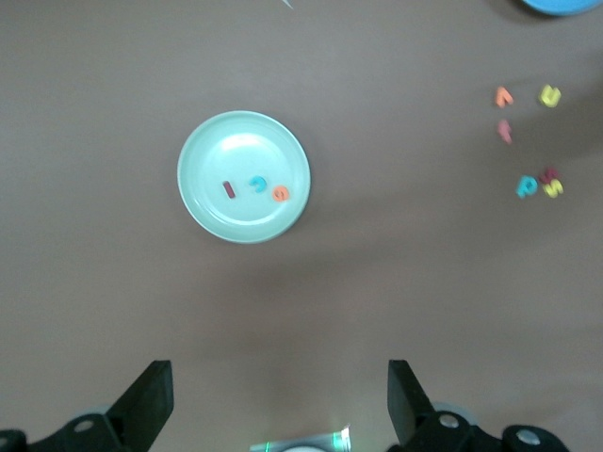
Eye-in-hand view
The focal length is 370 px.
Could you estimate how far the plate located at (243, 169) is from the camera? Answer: around 56.2 cm
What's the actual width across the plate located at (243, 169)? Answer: around 19.8 cm
